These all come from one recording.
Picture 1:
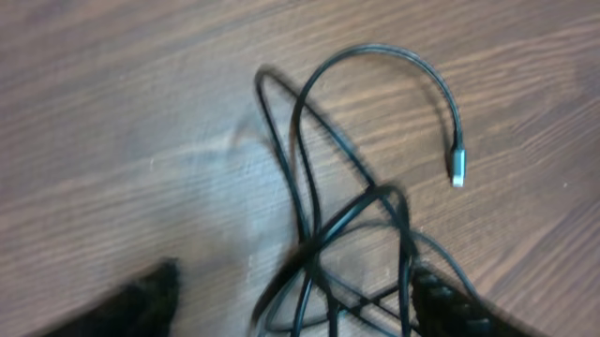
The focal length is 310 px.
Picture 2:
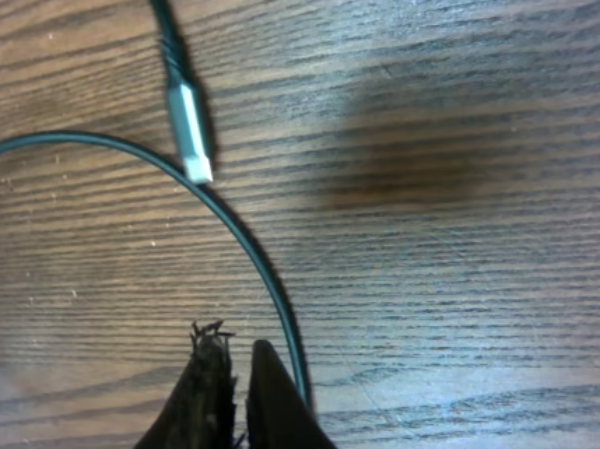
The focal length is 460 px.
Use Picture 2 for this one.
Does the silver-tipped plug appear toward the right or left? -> Left
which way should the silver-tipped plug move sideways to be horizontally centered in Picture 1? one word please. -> Left
